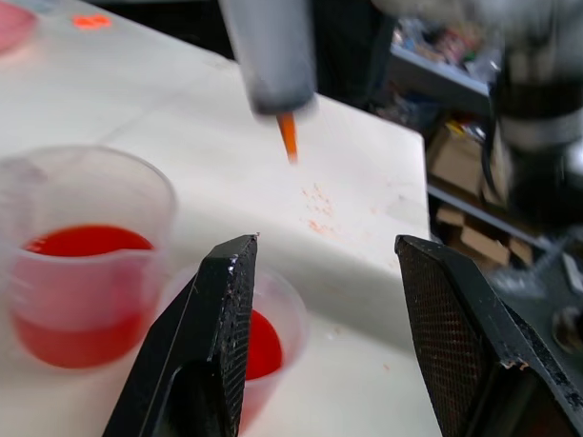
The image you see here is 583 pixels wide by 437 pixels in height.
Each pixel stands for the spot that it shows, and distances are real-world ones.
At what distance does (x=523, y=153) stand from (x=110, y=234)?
29.3 cm

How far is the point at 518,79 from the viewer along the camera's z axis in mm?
239

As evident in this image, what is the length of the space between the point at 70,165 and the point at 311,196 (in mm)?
270

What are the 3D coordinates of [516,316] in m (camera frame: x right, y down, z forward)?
(0.039, 0.017, 0.064)

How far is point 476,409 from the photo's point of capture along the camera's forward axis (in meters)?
0.062

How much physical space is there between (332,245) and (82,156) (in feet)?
0.809

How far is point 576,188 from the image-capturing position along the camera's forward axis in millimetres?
264

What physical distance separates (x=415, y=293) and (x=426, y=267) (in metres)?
0.011

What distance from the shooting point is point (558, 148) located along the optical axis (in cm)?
25.2

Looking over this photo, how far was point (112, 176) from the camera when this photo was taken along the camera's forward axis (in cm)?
23.7

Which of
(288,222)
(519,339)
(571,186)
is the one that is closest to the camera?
(519,339)

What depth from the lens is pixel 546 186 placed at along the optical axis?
0.886ft

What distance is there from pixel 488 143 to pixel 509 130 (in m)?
0.040

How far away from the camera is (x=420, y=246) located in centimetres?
8.8

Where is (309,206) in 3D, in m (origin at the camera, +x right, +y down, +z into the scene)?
(0.020, -0.014, 0.431)

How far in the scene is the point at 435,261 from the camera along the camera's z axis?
0.254 feet

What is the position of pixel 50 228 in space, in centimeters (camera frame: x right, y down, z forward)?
(-15.5, 0.7, 24.0)

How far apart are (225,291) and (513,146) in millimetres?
270

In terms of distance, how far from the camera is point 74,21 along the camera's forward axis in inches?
24.30

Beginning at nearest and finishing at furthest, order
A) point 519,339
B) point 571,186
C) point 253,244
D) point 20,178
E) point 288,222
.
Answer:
point 519,339, point 253,244, point 20,178, point 571,186, point 288,222

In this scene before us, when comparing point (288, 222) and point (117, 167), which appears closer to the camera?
point (117, 167)

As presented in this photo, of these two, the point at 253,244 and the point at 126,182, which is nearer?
the point at 253,244

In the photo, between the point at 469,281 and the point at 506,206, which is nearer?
the point at 469,281
